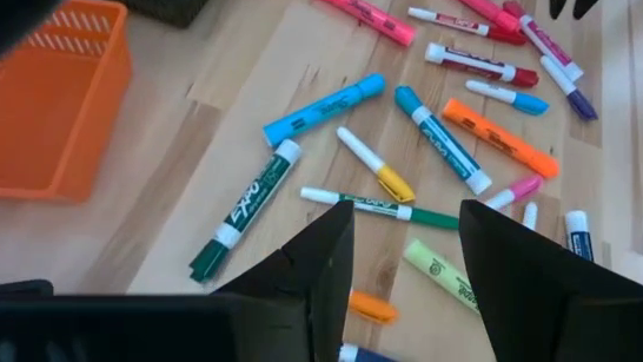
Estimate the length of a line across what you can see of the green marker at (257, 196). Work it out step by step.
True span ~ 11.9 cm
Endpoints: (194, 280), (296, 145)
Span in pixels = sqrt((296 - 194)**2 + (280 - 145)**2) = 169 px
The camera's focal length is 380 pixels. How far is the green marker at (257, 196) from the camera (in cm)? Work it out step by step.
Distance = focal length * true span / span in pixels = 380 * 11.9 / 169 = 26.8 cm
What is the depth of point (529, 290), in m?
0.070
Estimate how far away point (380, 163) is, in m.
0.323
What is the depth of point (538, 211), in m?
0.345
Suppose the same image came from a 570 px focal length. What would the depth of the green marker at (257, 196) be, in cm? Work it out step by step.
Distance = focal length * true span / span in pixels = 570 * 11.9 / 169 = 40.1 cm
